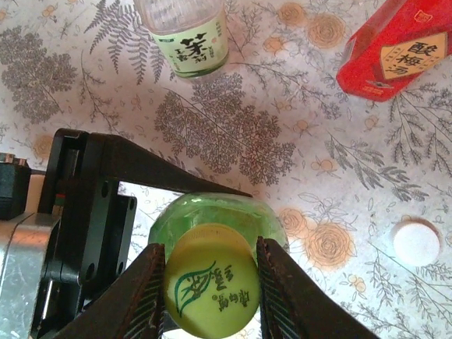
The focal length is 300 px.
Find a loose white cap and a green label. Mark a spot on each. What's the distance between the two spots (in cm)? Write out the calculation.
Loose white cap: pixel (416, 242), depth ≈ 27.5 cm
Green label: pixel (195, 47), depth ≈ 24.1 cm
Gap in the image plane ≈ 26.0 cm
Depth gap = 27.5 - 24.1 = 3.4 cm
Total distance = sqrt(gap in the image plane^2 + depth gap^2) = sqrt(26.0^2 + 3.4^2) = 26.2 cm
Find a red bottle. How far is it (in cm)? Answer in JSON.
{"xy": [397, 43], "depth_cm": 20.2}
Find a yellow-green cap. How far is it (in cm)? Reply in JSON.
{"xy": [214, 288], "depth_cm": 8.7}
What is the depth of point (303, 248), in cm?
29.7
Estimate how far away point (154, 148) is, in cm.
32.9
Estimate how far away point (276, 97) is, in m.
0.318
